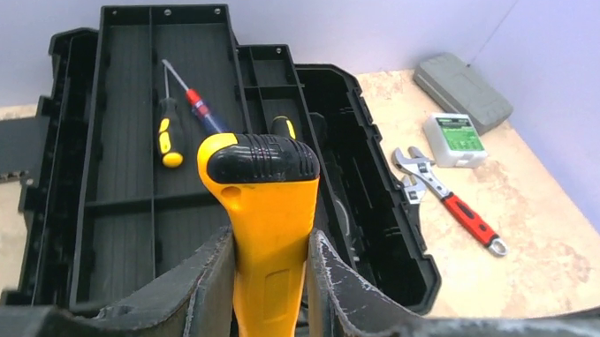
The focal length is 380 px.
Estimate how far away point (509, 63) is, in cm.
84.4
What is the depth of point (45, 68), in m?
0.572
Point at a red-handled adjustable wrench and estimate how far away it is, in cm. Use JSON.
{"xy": [415, 166], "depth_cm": 69.5}
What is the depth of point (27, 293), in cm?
31.5
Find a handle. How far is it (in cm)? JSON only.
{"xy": [467, 218], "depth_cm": 64.7}
